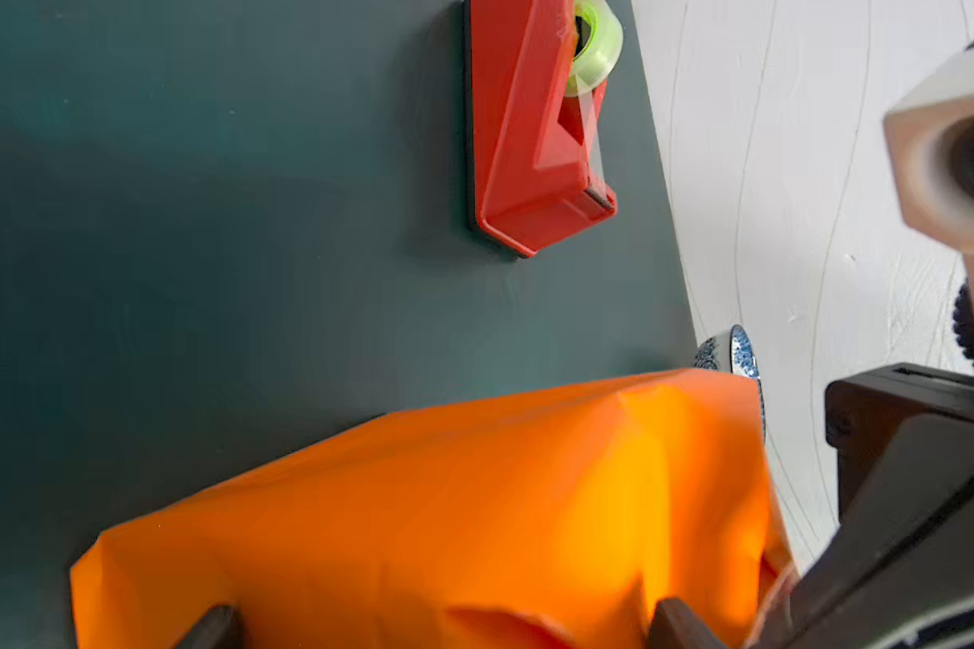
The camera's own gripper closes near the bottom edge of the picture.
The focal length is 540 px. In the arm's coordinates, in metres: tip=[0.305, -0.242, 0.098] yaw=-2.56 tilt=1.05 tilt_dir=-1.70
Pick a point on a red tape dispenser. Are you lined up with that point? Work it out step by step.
Red tape dispenser: at (546, 34)
Where the gripper would land if it went straight down: (430, 646)
Offset right in the picture ≈ 0.146 m
Offset up in the picture ≈ 0.244 m
Picture right, in the arm's axes = (cos(yaw), sin(yaw)) = (cos(-2.56), sin(-2.56)) = (-0.836, -0.549)
Picture up, in the arm's axes = (-sin(yaw), cos(yaw)) = (0.549, -0.836)
Move = offset right × picture right + offset up × picture up = 0.146 × (-0.836, -0.549) + 0.244 × (0.549, -0.836) = (0.012, -0.284) m
Target = tip + move = (0.305, -0.242) + (0.012, -0.284) = (0.317, -0.526) m
Distance to move = √(0.012² + (-0.284)²) = 0.284 m
Lined up (within 0.02 m)? 0.284 ≥ 0.02, so no
